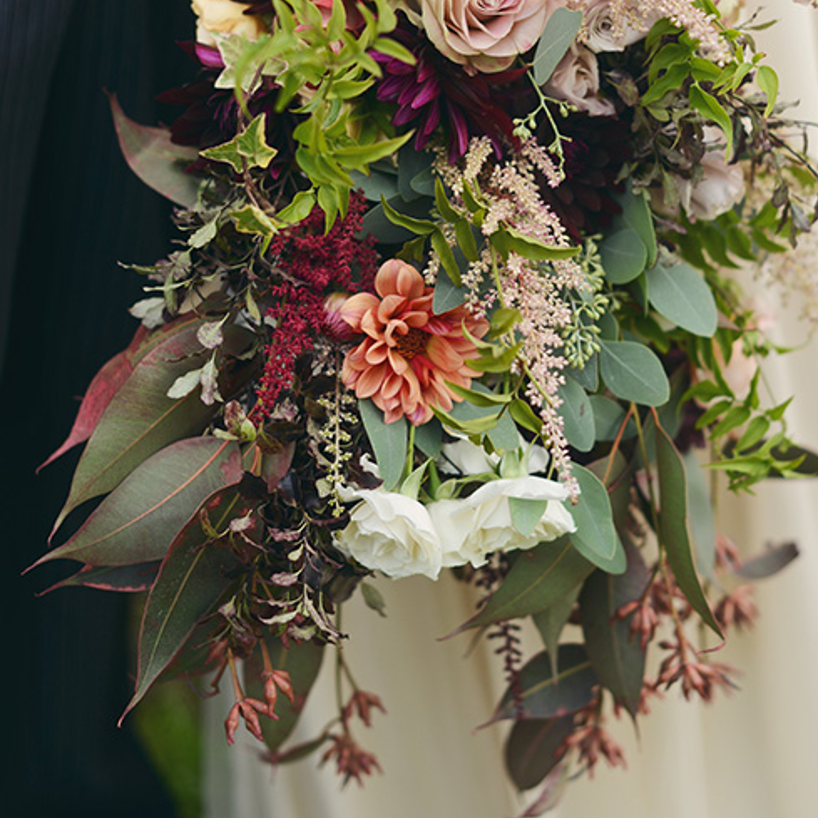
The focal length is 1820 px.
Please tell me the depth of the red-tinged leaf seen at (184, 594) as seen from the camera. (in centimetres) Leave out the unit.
94.6

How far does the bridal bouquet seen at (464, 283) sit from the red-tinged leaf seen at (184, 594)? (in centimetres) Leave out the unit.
21.8

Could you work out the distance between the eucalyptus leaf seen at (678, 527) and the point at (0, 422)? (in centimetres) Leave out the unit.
57.3

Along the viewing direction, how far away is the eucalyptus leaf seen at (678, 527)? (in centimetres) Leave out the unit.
101.7

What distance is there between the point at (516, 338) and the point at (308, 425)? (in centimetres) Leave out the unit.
11.7

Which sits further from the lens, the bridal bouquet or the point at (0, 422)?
point at (0, 422)

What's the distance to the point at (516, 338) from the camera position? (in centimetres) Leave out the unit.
95.4

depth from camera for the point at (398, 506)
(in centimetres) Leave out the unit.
91.1

